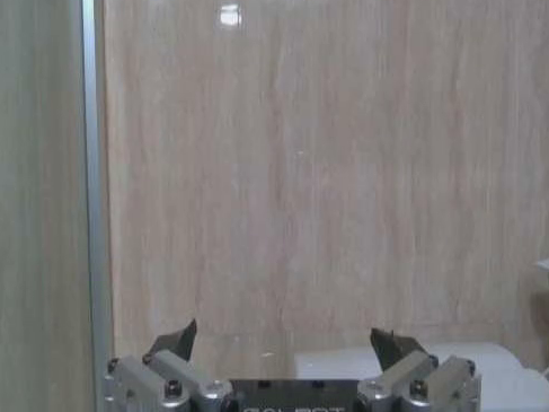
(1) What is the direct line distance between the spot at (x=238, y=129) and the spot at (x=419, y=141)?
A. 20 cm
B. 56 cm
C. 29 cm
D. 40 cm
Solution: D
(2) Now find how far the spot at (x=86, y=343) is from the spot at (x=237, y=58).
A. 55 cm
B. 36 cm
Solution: A
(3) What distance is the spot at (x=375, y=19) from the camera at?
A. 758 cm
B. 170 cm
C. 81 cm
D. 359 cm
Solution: C
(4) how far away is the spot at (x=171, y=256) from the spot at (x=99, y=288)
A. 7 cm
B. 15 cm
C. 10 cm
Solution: B
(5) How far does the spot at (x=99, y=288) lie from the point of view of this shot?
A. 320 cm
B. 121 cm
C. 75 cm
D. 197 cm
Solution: C
